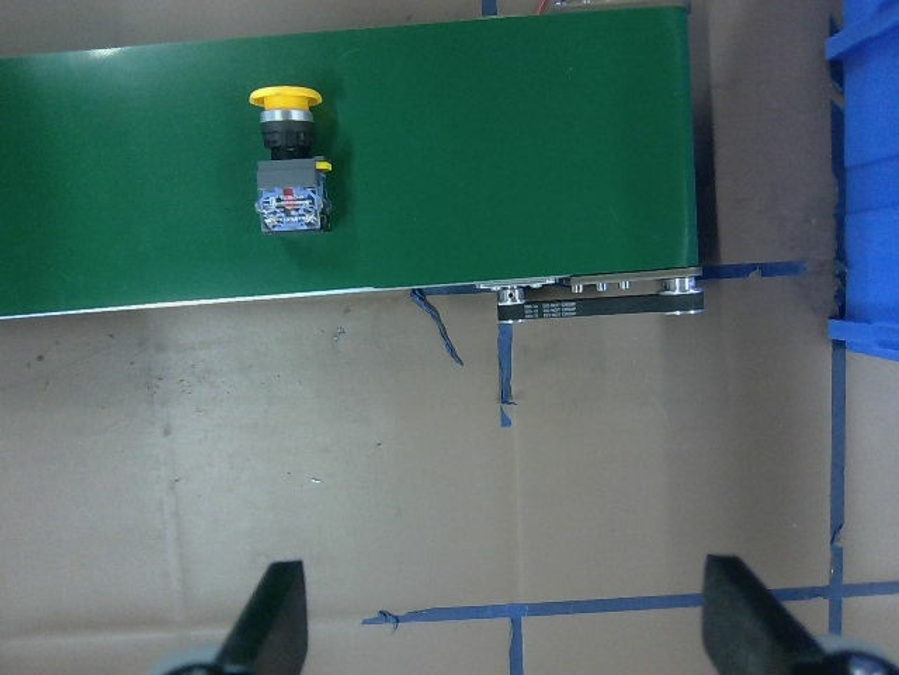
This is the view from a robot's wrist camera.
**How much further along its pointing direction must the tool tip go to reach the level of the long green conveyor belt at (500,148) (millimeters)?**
239mm.

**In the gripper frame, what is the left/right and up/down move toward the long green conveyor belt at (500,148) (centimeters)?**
Right by 1.6cm, up by 14.3cm.

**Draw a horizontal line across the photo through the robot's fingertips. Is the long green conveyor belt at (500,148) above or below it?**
Above.

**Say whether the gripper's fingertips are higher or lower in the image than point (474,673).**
Higher.

